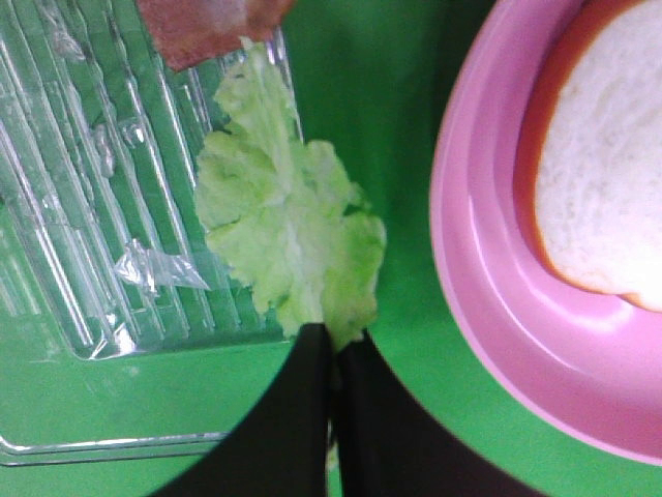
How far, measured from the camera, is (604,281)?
16.4 centimetres

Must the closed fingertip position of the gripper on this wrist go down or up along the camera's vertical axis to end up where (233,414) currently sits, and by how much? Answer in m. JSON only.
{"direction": "down", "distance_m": 0.053}

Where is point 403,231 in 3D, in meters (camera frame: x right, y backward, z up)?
(0.028, -0.187, -0.002)

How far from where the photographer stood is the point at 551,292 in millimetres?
183

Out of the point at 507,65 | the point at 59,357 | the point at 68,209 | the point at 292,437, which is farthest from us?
the point at 59,357

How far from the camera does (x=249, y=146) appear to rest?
0.167 meters

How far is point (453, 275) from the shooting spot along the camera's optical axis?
161 mm

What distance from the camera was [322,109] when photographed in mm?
171

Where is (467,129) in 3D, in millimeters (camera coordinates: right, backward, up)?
(40, -149, 28)

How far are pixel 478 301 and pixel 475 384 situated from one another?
6.1cm

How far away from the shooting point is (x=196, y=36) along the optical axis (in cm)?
16.2

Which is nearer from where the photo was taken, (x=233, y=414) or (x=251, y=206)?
(x=251, y=206)

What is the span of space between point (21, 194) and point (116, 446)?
128 millimetres

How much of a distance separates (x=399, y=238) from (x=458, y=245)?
1.18 inches

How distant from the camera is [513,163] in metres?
0.166

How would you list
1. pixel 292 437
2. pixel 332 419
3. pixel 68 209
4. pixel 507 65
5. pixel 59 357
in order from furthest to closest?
pixel 59 357 > pixel 68 209 > pixel 507 65 > pixel 332 419 > pixel 292 437

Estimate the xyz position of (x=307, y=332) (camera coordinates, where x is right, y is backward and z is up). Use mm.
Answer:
(-5, -111, -23)

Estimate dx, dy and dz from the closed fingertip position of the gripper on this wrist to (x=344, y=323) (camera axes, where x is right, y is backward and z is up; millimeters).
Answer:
(4, 10, 11)

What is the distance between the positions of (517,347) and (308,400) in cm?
11.9

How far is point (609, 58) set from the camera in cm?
13.8

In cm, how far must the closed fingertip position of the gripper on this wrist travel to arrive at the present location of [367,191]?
7.7

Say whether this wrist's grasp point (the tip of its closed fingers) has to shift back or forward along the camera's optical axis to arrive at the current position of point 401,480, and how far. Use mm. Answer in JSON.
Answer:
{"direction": "back", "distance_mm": 59}

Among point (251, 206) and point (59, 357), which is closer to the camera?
point (251, 206)

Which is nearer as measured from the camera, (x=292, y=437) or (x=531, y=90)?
(x=292, y=437)

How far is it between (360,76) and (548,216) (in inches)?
2.90

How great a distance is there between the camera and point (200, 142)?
180mm

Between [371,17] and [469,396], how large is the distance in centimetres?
15.5
